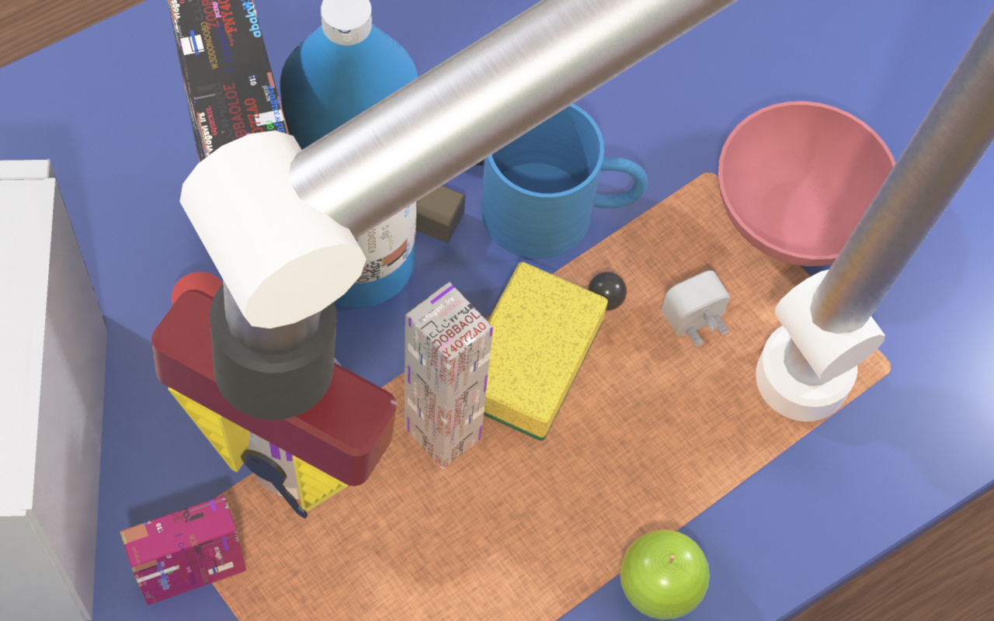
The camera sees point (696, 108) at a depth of 1.4 metres.
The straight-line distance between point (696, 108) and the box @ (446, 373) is 0.4 metres.
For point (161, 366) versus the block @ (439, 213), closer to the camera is point (161, 366).
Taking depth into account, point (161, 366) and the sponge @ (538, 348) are 0.5 metres apart.
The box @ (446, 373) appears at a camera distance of 1.1 metres.
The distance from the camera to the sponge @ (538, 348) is 1.3 metres.
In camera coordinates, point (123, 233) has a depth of 1.3 metres.
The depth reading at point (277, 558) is 1.2 metres.
